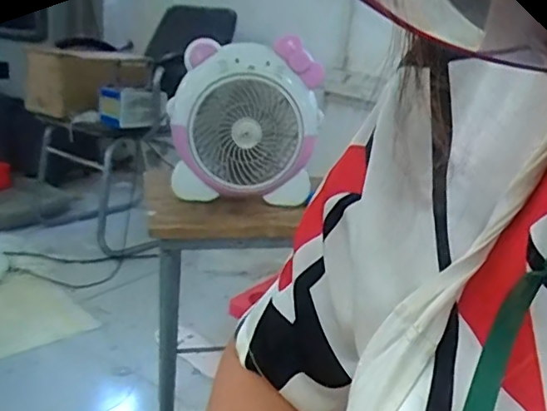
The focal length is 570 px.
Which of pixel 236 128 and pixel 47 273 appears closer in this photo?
pixel 236 128

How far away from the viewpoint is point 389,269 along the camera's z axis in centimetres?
26.3

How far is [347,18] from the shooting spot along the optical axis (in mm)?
2314

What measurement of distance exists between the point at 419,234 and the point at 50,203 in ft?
7.759

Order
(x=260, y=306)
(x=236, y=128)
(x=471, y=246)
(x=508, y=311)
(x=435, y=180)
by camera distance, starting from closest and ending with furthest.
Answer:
(x=508, y=311) < (x=471, y=246) < (x=435, y=180) < (x=260, y=306) < (x=236, y=128)

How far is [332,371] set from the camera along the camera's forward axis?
335 mm

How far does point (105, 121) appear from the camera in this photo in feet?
6.607

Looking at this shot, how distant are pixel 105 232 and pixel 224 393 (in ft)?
5.737

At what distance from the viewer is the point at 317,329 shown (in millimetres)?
334

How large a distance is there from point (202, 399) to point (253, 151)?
68.8 cm

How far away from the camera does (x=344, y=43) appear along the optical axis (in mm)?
2255

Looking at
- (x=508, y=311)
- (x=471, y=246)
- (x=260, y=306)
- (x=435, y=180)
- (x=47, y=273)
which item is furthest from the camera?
(x=47, y=273)

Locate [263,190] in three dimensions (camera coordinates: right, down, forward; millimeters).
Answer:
(-17, -27, 1005)

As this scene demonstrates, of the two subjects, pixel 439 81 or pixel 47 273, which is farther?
pixel 47 273

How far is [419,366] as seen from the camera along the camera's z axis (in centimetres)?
23.4

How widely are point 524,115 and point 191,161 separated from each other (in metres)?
0.762

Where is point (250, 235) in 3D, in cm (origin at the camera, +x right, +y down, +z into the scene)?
(-3.8, 4.9, 94.0)

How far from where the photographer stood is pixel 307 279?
336 millimetres

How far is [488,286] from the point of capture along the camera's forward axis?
0.731ft

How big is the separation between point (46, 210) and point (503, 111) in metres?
2.349

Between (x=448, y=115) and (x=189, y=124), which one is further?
(x=189, y=124)

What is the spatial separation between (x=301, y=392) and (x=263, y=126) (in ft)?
2.170

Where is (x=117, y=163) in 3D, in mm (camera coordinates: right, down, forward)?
(-662, -178, 2415)
